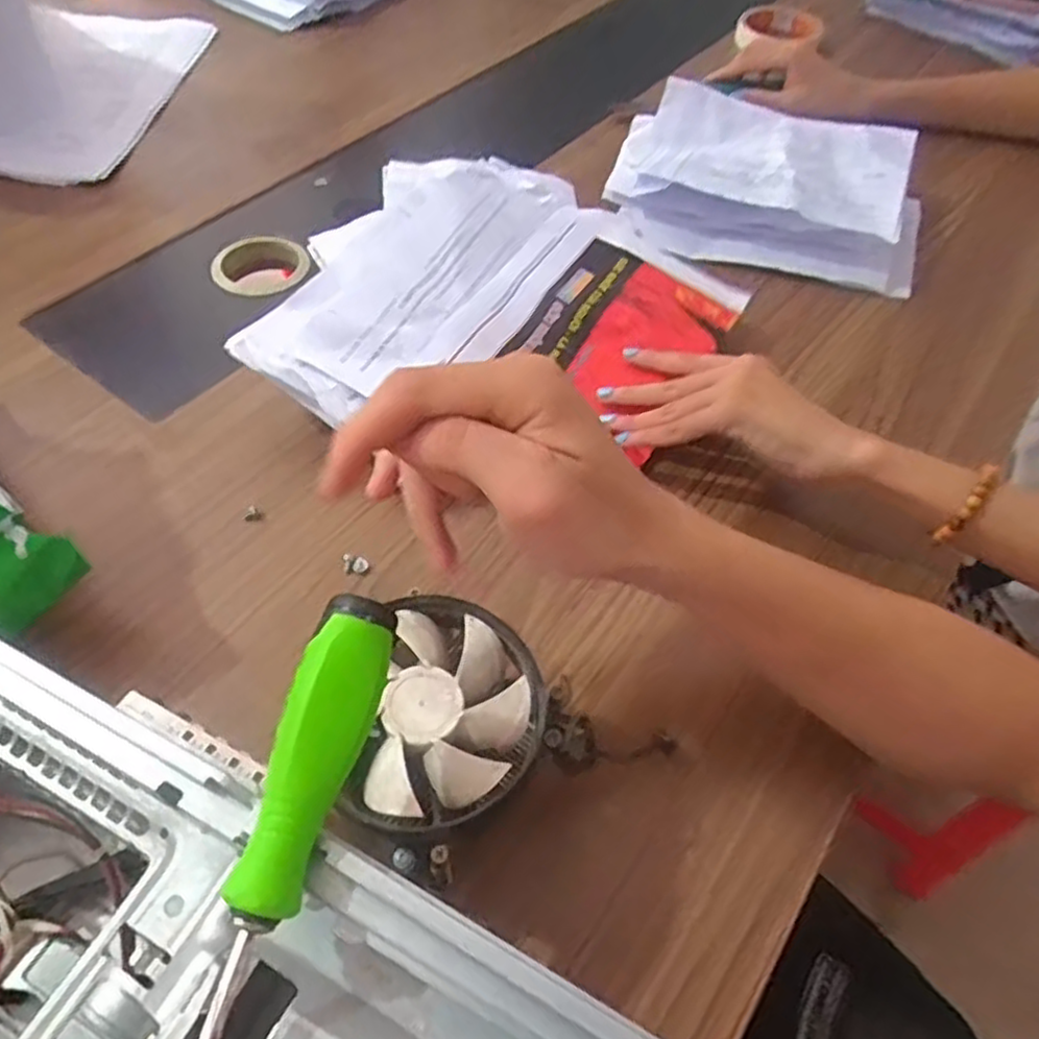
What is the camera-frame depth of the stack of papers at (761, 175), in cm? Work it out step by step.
Opposite edges: (618, 154), (919, 222)
Actual size parallel to the image plane ≈ 25.4 cm
Apparent size = √((919 - 618)² + (222 - 154)²) = 309 px
Focal length ≈ 750 px
Distance = focal length · actual size / apparent size = 750 · 25.4 / 309 = 61.7 cm
